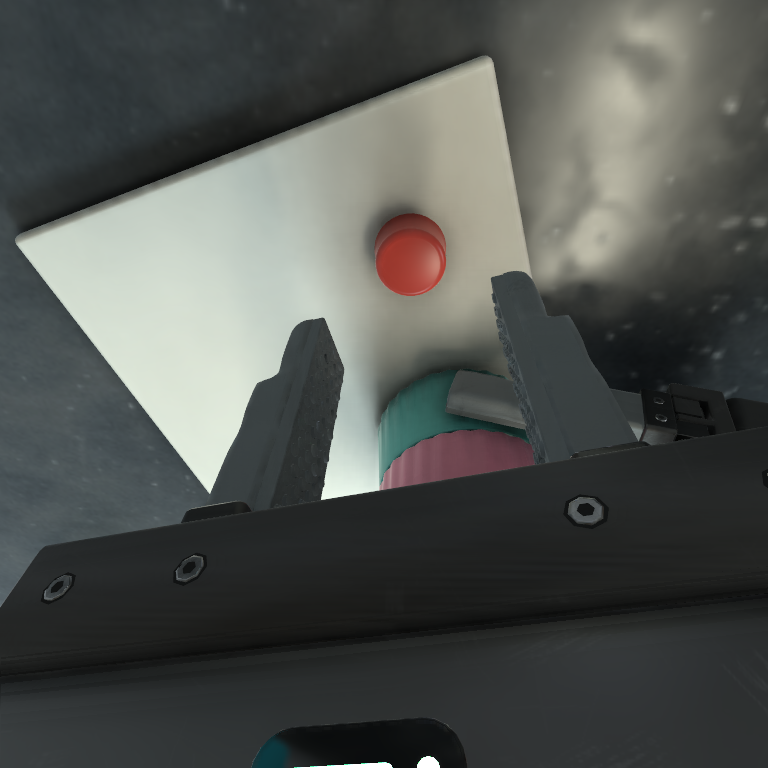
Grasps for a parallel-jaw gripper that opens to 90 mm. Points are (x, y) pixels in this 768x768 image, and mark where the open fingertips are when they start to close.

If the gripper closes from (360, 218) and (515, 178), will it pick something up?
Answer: No

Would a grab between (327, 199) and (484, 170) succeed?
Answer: No

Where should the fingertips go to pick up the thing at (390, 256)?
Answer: [[350, 253], [470, 247]]

